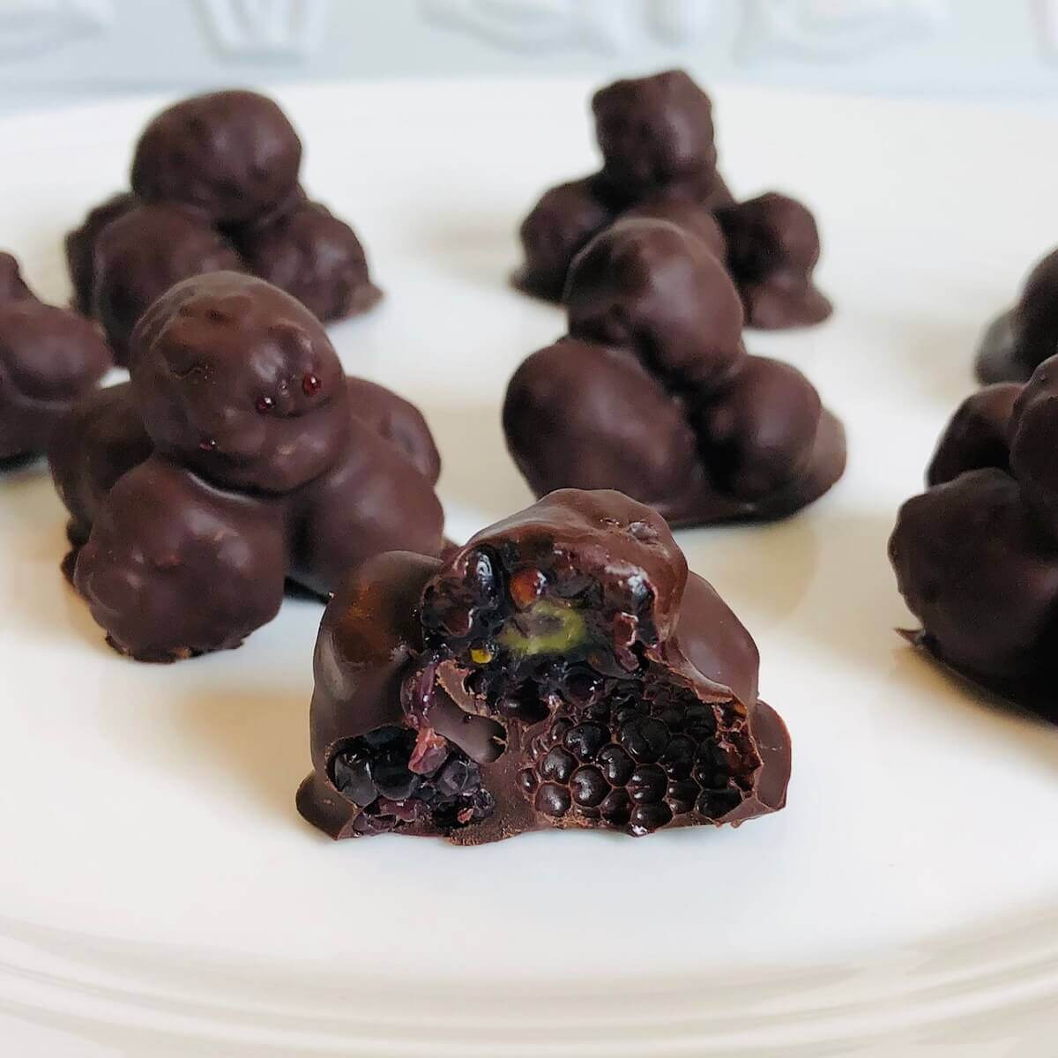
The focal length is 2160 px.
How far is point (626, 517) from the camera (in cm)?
21.3
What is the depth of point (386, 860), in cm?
22.2
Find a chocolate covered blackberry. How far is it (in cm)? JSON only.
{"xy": [539, 689], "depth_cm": 21.7}
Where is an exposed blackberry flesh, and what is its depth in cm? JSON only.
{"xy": [407, 787], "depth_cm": 22.1}
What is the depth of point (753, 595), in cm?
26.4
